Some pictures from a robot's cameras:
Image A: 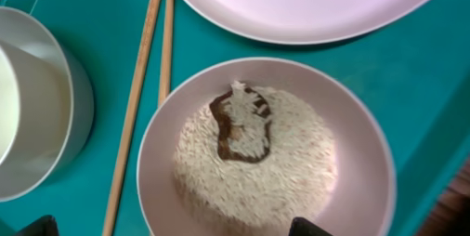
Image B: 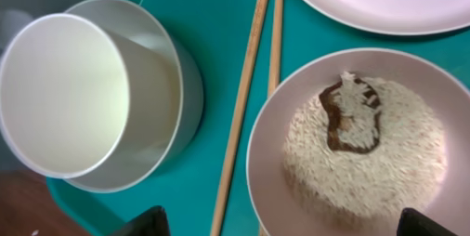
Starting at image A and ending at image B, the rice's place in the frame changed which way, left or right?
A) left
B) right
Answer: B
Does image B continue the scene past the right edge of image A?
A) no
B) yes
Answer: A
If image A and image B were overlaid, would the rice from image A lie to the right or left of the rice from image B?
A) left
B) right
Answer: A
